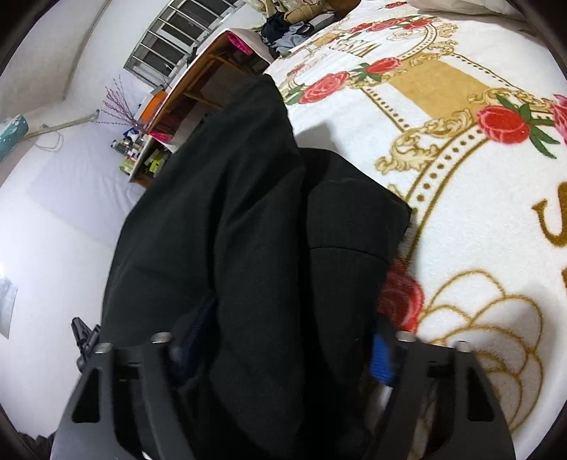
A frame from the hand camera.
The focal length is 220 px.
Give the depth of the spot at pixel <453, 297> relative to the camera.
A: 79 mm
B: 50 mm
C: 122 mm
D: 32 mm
A: 79 mm
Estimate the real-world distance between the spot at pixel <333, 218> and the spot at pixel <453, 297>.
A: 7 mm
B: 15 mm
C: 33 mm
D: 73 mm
D: 73 mm
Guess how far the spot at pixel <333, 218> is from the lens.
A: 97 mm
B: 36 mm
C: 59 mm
A: 97 mm
